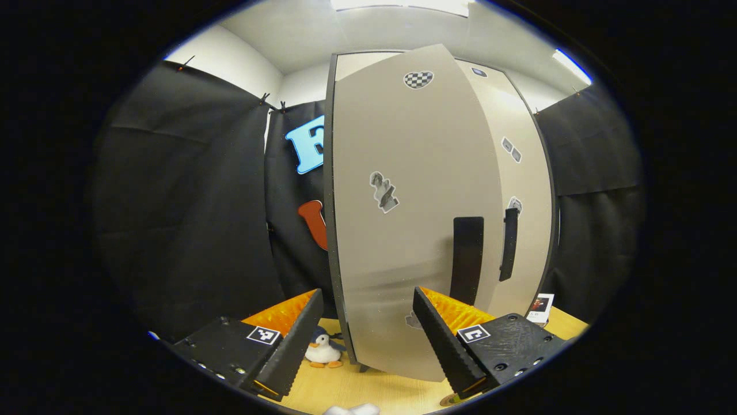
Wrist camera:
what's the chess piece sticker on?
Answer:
it's on the front of the pale cabinet door.
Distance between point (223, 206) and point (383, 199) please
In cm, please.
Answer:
73.4 cm.
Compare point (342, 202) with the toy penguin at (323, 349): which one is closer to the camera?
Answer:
Point (342, 202).
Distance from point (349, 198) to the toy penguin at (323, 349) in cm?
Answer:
57.2 cm.
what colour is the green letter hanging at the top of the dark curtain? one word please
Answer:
blue
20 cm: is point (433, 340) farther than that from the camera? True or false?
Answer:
False.
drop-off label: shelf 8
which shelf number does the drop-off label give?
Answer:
the drop-off label says shelf 8.
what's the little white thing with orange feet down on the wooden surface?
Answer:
a toy penguin
